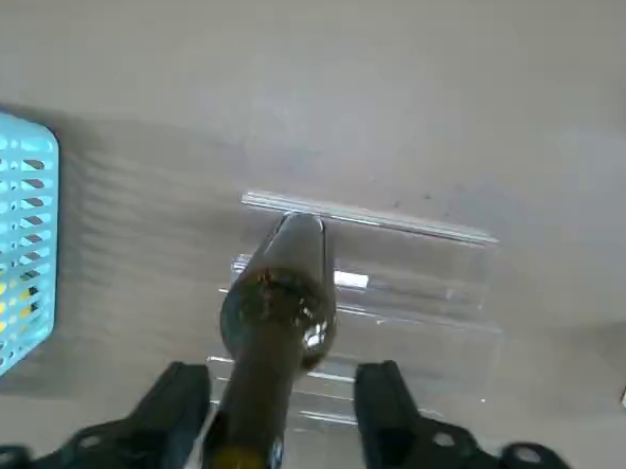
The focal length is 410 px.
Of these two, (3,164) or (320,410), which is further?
(320,410)

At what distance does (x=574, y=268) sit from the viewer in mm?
486

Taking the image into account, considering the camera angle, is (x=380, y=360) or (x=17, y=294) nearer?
(x=17, y=294)

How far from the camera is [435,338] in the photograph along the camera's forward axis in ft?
1.636

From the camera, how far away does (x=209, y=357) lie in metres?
0.498

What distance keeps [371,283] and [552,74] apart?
0.998 ft

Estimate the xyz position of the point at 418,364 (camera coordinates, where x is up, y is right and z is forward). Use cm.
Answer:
(-16.2, 13.1, 50.4)

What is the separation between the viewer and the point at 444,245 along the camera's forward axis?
1.573ft

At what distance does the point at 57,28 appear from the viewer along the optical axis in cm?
43.6

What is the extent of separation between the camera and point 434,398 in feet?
1.680

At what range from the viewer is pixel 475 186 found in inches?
18.47

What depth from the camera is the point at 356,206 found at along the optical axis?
0.471m

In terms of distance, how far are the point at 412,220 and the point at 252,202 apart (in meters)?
0.185

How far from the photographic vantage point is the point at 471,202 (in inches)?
18.58

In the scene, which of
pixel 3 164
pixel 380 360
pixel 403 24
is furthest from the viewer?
pixel 380 360

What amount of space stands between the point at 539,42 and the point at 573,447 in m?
0.502

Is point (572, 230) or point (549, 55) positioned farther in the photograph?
point (572, 230)

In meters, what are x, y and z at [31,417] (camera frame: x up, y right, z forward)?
(-0.234, -0.360, 0.510)

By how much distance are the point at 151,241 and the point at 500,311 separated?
424 mm

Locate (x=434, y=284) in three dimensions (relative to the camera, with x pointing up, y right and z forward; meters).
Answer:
(-0.060, 0.145, 0.487)

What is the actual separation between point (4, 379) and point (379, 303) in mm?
476

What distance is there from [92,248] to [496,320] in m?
0.490

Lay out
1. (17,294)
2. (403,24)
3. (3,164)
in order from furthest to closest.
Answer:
(403,24) > (17,294) > (3,164)
